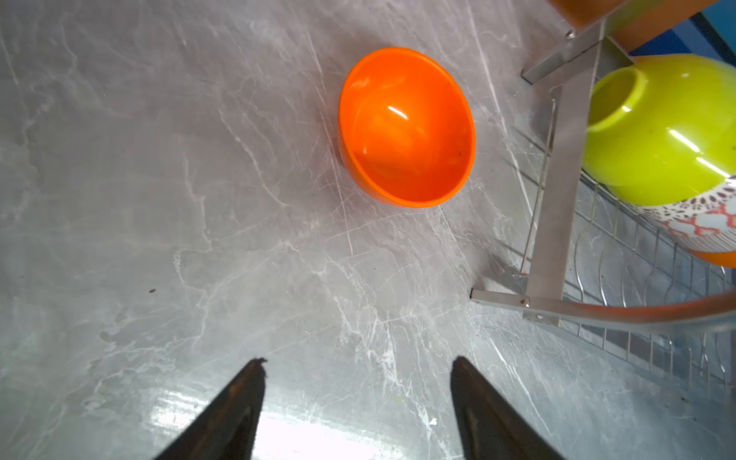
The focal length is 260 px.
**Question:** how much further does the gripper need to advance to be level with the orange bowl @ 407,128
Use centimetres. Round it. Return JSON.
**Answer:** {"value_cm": 17}

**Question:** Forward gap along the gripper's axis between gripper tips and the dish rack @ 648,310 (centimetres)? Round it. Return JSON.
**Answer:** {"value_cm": 4}

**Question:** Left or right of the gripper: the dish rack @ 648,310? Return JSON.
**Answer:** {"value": "right"}

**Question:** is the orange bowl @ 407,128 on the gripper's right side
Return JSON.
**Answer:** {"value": true}

